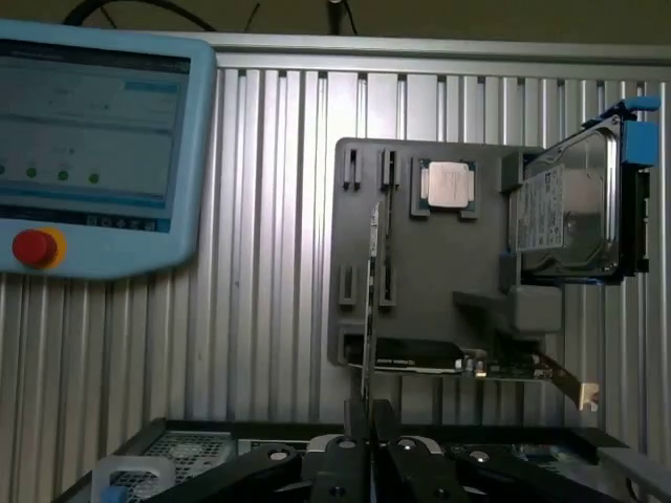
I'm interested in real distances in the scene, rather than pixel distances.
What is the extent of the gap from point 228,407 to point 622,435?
382 mm

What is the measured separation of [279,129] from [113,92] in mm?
154

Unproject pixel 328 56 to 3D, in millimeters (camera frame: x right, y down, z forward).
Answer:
(-6, -202, 413)

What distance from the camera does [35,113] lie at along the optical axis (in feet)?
1.227

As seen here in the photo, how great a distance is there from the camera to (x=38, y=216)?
364 mm

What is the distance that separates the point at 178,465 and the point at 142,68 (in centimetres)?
34.5

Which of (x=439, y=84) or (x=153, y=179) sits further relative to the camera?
(x=439, y=84)

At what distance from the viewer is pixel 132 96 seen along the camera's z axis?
0.374 m

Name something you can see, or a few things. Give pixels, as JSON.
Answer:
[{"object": "ram", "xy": [369, 294]}]

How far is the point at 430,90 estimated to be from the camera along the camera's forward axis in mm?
411

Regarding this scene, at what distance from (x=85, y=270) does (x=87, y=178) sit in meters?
0.084

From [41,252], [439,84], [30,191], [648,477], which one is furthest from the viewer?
[439,84]

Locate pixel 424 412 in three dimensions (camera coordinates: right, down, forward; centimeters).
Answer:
(8.6, 15.1, 39.7)

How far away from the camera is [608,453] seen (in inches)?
13.03

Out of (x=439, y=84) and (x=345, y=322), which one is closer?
(x=345, y=322)

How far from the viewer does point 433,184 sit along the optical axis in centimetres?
38.4

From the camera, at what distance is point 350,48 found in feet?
1.342

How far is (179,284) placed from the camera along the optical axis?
1.303 ft
